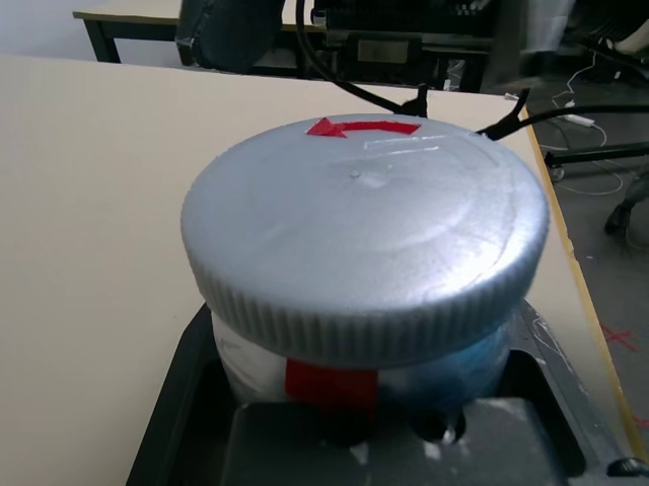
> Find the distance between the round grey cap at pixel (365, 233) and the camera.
2.5 inches.
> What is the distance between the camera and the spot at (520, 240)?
2.4 inches.
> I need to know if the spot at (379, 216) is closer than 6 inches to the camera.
Yep.
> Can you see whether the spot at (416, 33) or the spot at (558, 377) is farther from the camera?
The spot at (416, 33).
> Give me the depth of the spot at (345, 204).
2.6 inches.
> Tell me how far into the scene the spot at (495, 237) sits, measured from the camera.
2.4 inches.
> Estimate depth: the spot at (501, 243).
2.4 inches.
